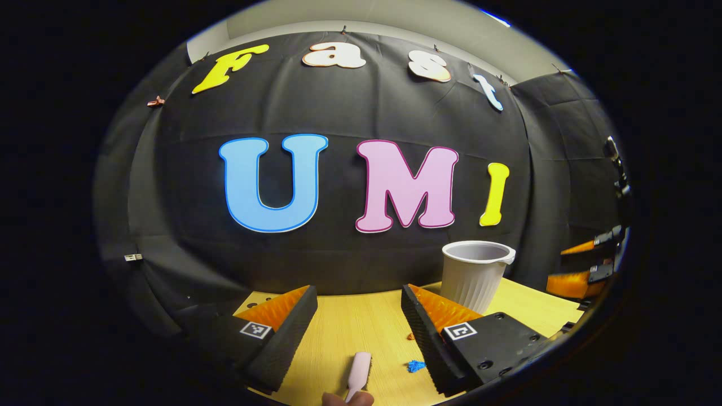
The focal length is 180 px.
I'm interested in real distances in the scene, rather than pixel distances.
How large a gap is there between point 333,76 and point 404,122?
0.985 feet

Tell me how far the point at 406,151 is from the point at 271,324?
56.3cm

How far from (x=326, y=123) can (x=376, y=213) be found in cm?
33.6

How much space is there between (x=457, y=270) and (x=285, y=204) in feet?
1.678

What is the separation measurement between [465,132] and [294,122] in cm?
61.1

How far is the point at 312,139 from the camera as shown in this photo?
456 mm

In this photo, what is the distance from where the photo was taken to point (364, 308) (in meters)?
0.529

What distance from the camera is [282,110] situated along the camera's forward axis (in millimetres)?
425

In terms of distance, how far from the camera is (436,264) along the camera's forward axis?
0.637 metres

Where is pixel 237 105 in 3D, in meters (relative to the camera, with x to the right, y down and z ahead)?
(-0.389, -0.368, 0.387)

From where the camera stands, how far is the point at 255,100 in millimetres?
399

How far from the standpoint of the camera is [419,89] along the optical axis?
50.4cm

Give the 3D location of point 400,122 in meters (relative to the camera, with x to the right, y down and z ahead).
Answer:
(0.129, -0.303, 0.505)

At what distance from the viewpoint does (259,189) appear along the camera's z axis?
0.451 metres

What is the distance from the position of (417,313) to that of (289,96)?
620 millimetres

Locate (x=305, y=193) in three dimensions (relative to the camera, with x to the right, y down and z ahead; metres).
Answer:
(-0.151, -0.043, 0.481)

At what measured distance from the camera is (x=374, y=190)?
525 millimetres

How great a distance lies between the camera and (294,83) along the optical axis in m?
0.420

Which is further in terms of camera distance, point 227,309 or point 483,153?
point 483,153
